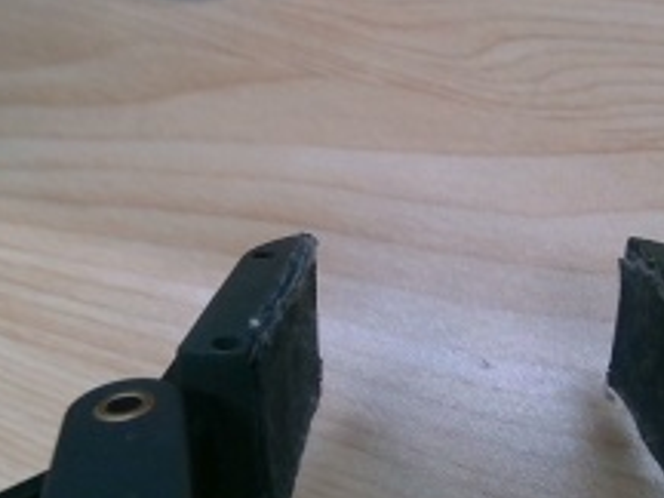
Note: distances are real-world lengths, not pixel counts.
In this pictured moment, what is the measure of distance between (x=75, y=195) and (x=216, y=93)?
41 millimetres

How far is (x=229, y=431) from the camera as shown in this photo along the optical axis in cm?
7.4

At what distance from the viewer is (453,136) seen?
0.148 meters

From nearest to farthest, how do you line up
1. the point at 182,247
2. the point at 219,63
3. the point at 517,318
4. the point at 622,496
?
the point at 622,496
the point at 517,318
the point at 182,247
the point at 219,63

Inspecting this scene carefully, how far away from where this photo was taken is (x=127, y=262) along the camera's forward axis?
0.144 m

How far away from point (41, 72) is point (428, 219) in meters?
0.113

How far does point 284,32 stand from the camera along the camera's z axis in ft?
0.586

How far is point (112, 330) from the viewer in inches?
5.34

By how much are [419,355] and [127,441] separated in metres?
0.066

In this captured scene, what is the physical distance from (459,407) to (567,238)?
4.1 cm

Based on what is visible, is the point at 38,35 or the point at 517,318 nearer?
the point at 517,318

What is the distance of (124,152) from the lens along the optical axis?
0.535ft

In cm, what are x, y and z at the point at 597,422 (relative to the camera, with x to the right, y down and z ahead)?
(4.5, 2.9, 10.8)

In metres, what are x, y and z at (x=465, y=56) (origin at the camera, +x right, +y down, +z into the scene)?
(0.033, -0.047, 0.162)

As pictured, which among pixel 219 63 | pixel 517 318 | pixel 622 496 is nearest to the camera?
pixel 622 496

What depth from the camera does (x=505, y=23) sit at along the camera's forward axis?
0.167 m

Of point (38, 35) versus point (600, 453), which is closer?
point (600, 453)

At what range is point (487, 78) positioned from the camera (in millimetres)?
157

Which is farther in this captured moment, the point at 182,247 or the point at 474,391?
the point at 182,247

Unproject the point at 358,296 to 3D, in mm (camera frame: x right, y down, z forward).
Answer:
(5, 9, 130)

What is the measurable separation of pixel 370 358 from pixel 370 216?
32 millimetres

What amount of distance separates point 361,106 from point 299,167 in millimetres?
22

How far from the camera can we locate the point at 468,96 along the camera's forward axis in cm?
15.4
